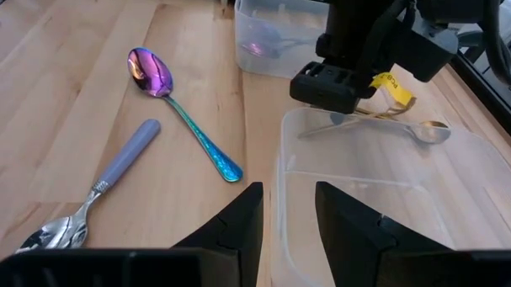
[request] If the gripper's lateral error is its position minus the iridescent spoon at pixel (181, 118)'s, with leftward positive in the camera view, is that error positive or negative?
[reply] Negative.
[request] To line the lilac-handled spoon at pixel (93, 198) up vertically with the iridescent spoon at pixel (181, 118) in the picture, must the lilac-handled spoon at pixel (93, 198) slide to the right?
[reply] Yes.
[request] Seen from the wrist camera, if the gripper carried a box over to the lilac-handled spoon at pixel (93, 198), which way would the gripper move, left or right?
[reply] Left.
